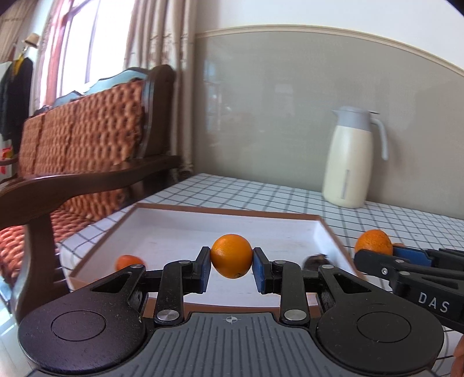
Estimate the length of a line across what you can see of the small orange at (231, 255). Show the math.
Actual size ~ 3.0 cm
Opposite edges: (231, 234), (231, 278)
Size in the image = 278 - 234 = 44 px
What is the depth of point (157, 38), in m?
0.64
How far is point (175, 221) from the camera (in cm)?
37.8
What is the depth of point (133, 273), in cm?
8.5
